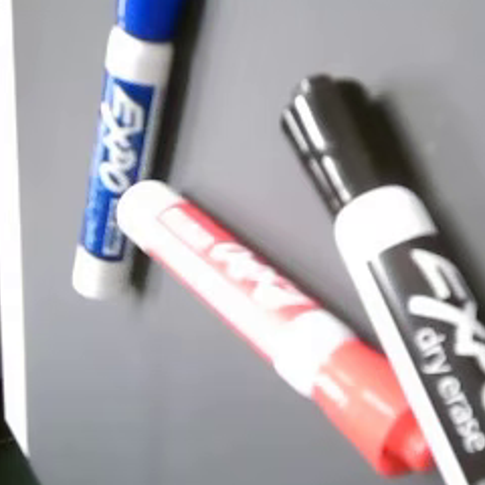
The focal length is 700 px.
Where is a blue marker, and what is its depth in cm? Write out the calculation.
Position in the image: (126, 138)
Edge pixels: (100, 105), (160, 114)
Apparent size = sqrt((160 - 100)^2 + (114 - 105)^2) = 61 px
Physical size: about 1.7 cm
Depth = focal length * physical size / apparent size = 700 * 1.7 / 61 = 19.5 cm
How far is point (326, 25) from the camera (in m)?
0.143
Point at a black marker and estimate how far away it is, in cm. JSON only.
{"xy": [465, 401], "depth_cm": 10.5}
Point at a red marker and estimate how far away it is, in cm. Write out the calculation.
Position in the image: (275, 324)
Edge pixels: (257, 352), (308, 297)
Apparent size = sqrt((308 - 257)^2 + (352 - 297)^2) = 75 px
Physical size: about 1.6 cm
Depth = focal length * physical size / apparent size = 700 * 1.6 / 75 = 14.9 cm
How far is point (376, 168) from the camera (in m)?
0.121
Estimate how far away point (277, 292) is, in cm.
15.2
